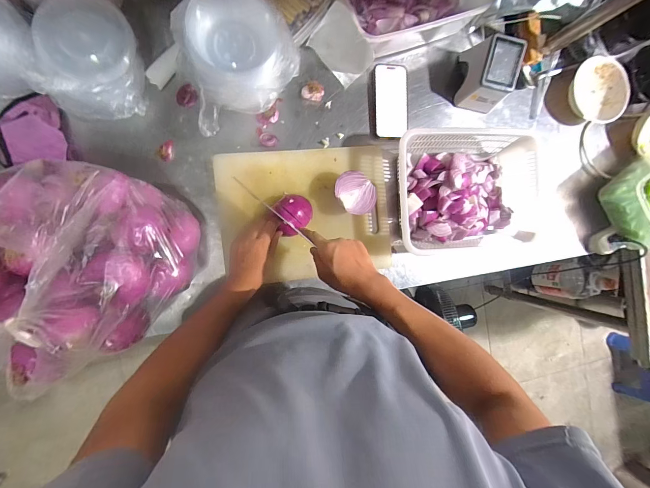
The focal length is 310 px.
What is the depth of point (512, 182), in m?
0.644
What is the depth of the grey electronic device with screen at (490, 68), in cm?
67.1
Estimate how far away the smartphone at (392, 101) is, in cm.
70.0
